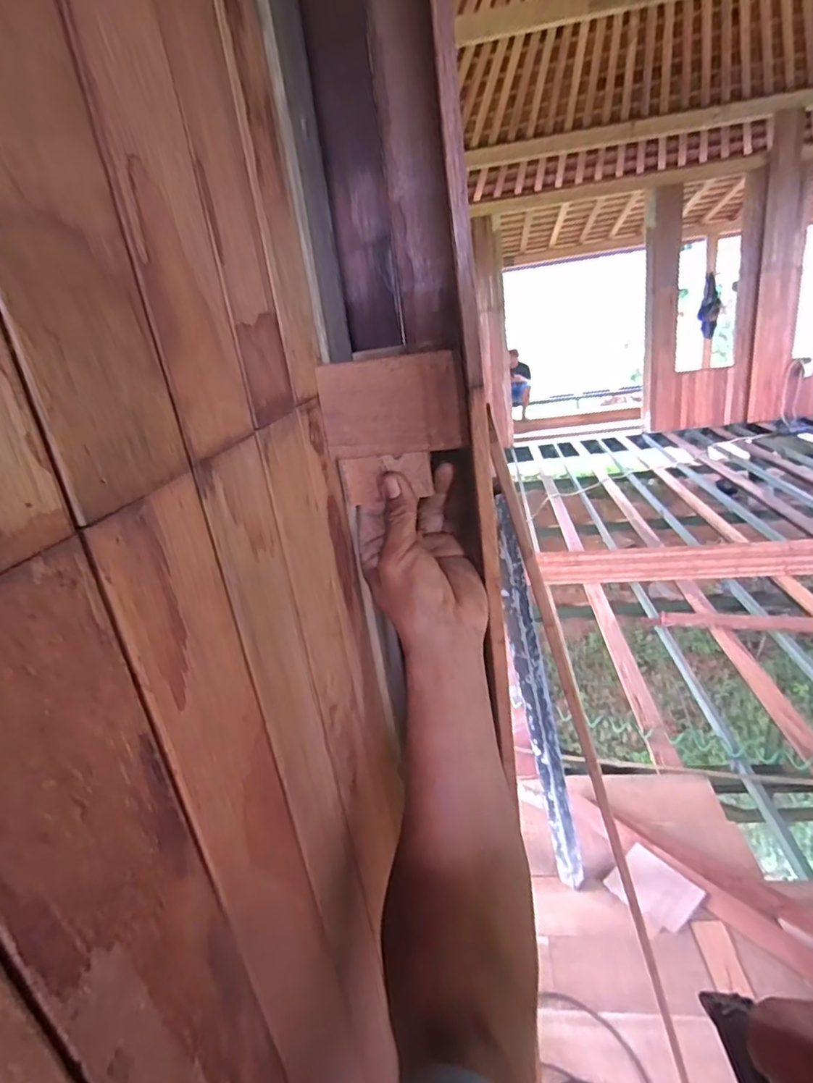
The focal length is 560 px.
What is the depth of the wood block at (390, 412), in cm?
38.3
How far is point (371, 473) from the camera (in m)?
0.410
